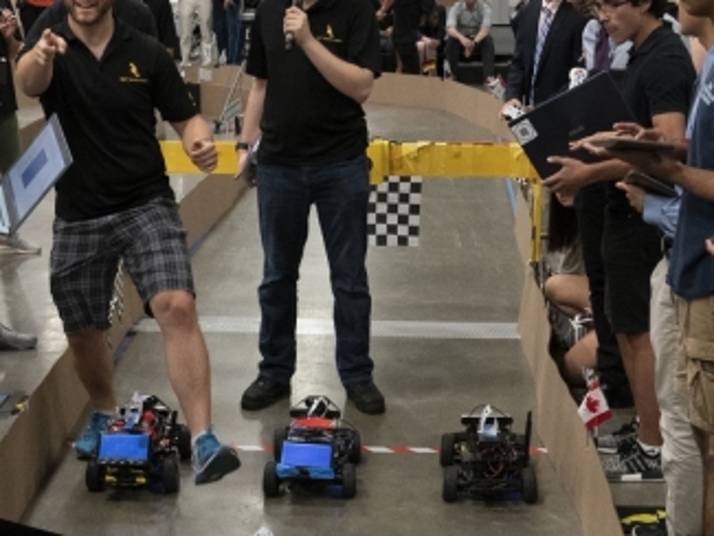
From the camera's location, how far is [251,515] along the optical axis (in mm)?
4735

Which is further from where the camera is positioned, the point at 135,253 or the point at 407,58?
the point at 407,58

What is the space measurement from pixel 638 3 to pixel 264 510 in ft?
6.93

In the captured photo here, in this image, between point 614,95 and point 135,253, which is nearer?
point 614,95

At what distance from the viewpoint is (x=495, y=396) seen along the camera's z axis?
19.3 ft

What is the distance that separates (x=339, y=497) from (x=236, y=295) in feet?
8.84

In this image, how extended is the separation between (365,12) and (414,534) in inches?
81.1

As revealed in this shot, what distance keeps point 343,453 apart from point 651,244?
1277 mm

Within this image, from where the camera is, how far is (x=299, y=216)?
18.1 feet

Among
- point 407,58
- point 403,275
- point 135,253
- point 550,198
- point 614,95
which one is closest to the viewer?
point 614,95

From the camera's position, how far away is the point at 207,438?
16.0 ft

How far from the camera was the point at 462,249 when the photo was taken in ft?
27.8

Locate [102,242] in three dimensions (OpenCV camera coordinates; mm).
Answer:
(-902, -88, 4828)

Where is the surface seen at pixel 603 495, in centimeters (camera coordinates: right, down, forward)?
(73, 68, 413)

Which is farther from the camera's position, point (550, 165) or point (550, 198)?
point (550, 198)

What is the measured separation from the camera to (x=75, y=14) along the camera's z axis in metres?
4.76

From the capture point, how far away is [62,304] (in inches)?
192

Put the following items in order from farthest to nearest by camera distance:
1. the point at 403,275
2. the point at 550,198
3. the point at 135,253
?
the point at 403,275 → the point at 550,198 → the point at 135,253

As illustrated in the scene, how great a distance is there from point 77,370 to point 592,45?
9.36ft

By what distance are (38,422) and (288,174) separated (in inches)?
55.0

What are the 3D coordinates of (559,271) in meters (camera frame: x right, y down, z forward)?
(0.85, 0.02, 5.93)

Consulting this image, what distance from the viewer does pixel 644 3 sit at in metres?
4.62

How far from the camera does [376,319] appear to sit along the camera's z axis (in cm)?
695
